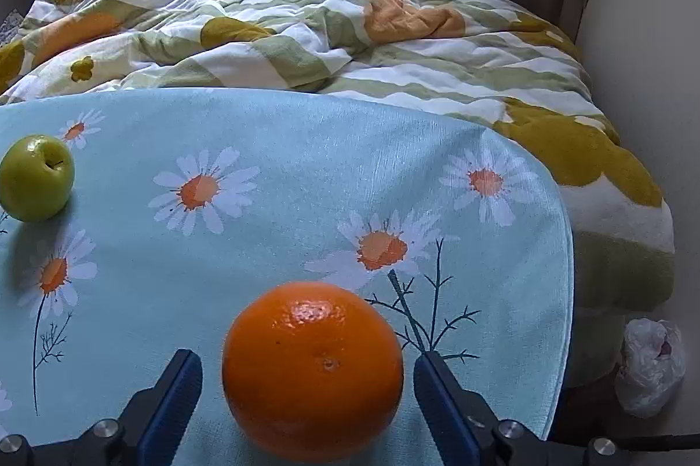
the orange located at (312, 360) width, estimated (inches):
2
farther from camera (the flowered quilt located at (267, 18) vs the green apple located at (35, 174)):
flowered quilt
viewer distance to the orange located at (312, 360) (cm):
9
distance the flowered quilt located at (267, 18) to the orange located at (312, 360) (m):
0.80
